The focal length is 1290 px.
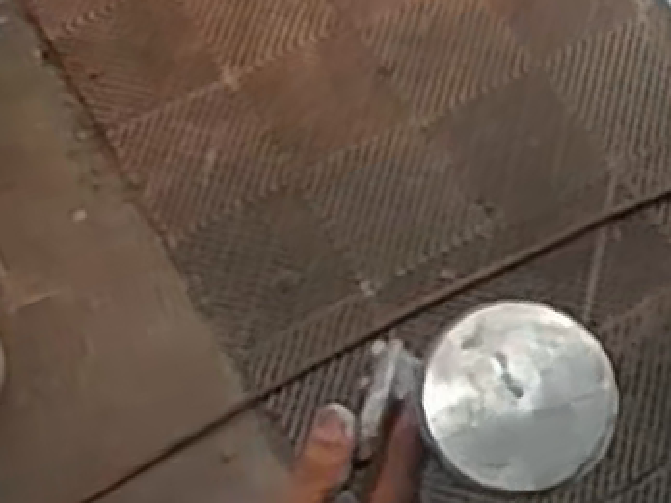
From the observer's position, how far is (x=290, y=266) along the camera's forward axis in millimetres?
1771

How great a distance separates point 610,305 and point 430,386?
1.249 m

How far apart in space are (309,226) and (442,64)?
0.327m

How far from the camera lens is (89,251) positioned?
176.6 cm

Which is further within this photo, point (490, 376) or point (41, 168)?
point (41, 168)

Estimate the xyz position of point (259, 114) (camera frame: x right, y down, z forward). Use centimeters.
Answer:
(-10.8, -19.5, 184.1)

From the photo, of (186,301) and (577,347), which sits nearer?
(577,347)

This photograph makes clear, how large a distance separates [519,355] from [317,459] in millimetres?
107

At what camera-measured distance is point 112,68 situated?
6.194 feet

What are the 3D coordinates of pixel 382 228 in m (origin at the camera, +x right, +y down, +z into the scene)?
(0.067, -0.033, 1.814)

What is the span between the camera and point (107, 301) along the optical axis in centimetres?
173.2

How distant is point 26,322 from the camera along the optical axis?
1718 millimetres

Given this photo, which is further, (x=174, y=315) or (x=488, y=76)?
(x=488, y=76)

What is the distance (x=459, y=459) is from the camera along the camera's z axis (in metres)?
0.519

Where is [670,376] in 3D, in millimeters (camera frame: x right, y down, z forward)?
(428, 160, 1634)

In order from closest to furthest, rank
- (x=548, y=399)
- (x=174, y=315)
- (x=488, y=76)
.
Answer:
(x=548, y=399)
(x=174, y=315)
(x=488, y=76)

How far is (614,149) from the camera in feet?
6.046

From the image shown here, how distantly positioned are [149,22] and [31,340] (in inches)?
20.45

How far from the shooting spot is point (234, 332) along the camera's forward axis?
171.9cm

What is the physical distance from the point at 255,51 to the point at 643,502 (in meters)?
0.846

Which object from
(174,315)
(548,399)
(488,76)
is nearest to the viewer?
(548,399)

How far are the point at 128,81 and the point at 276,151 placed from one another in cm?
25.3

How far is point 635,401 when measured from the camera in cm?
160.0
